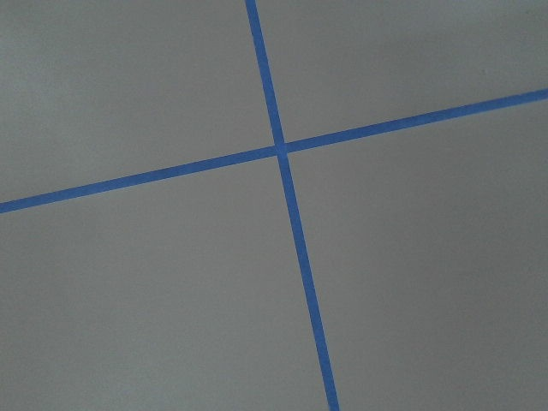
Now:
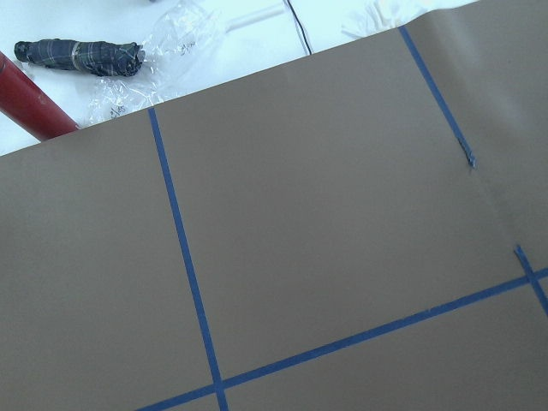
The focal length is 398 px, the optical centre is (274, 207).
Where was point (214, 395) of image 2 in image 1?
[275, 157]
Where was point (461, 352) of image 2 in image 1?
out of view
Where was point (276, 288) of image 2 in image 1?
[364, 41]
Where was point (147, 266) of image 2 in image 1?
out of view
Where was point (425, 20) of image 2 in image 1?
out of view
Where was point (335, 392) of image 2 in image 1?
[420, 170]
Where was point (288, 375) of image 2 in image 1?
[366, 145]
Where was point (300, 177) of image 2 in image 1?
out of view
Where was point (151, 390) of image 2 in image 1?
[198, 146]
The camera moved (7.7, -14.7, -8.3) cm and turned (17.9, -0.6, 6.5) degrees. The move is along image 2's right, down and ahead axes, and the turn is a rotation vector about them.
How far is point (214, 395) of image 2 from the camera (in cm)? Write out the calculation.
Match in image 1: (275, 157)
Lens distortion: small
Corrected for the turn = (275, 157) rotated by (-17.9, 0.6, -6.5) degrees = (281, 282)
Disparity in y = 282 - 395 = -113 px
Pixels from centre = 282 - 207 = 75 px
Depth = (focal length * move down - pixels from centre * move ahead) / disparity = (398 * (-14.7) - 75 * (-8.3)) / (-113) = (-5850.6 - (-622.5)) / (-113) = -5228.1 / (-113) = 46.3 cm
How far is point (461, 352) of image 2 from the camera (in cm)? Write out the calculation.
Match in image 1: out of view, so can't triangulate
Estimated depth ≈ 46.7 cm
